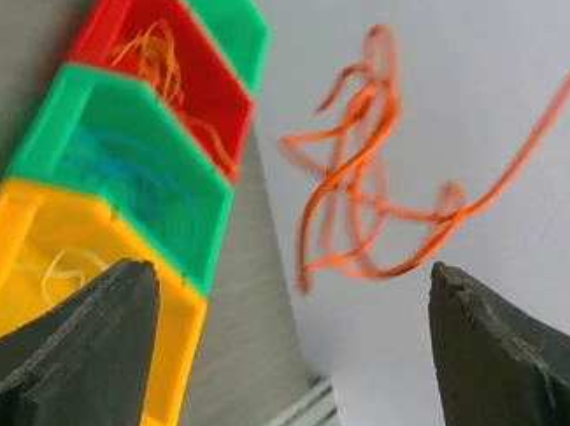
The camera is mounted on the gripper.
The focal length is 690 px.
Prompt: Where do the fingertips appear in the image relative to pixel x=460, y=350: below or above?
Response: above

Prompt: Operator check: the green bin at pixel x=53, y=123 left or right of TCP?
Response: left

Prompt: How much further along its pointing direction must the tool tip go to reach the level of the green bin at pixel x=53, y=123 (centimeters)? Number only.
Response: 28.2

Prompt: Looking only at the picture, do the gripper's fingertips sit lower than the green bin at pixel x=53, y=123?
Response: yes

